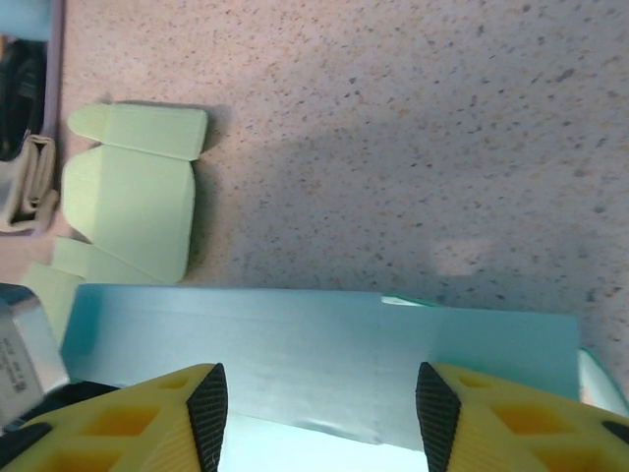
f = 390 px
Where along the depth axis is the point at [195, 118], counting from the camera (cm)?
Estimated at 30 cm.
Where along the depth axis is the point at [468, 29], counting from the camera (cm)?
Estimated at 19 cm.
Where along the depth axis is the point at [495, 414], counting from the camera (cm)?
Estimated at 7 cm.
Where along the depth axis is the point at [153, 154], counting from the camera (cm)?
Estimated at 33 cm.
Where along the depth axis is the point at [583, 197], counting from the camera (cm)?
Estimated at 16 cm.
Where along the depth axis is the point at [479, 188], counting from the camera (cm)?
Estimated at 19 cm.
